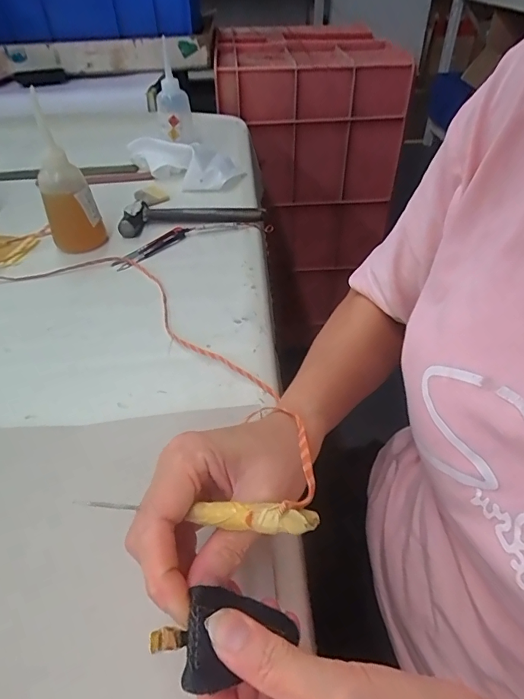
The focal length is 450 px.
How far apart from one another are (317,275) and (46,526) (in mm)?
1169

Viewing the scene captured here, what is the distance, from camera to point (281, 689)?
174 mm

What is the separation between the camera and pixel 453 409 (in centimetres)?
25.4

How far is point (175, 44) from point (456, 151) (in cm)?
107.9

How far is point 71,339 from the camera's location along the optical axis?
1.456 ft

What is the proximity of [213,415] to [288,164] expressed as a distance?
958mm

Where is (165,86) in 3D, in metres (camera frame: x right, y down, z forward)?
(-0.178, -0.487, 0.831)

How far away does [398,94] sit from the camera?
3.537 feet

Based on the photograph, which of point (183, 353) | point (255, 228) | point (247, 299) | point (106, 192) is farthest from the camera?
point (106, 192)

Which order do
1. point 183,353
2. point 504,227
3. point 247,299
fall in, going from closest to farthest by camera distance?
point 504,227
point 183,353
point 247,299

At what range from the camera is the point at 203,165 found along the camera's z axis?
721 millimetres

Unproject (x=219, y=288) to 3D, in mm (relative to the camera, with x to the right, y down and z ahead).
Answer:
(-48, -69, 507)

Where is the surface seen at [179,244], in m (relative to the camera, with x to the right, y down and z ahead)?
(-0.108, -0.137, 0.585)

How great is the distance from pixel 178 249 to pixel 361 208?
98.4 cm

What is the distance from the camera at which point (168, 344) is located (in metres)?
0.43

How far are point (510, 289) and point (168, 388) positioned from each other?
269 mm

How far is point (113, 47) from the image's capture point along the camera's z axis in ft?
3.69

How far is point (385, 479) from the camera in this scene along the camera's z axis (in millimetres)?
427

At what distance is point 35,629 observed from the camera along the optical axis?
0.838ft

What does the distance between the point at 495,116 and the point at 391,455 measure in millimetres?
312

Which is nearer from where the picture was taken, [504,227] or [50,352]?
[504,227]

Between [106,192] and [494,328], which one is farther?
[106,192]

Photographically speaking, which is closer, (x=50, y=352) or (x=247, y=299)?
(x=50, y=352)
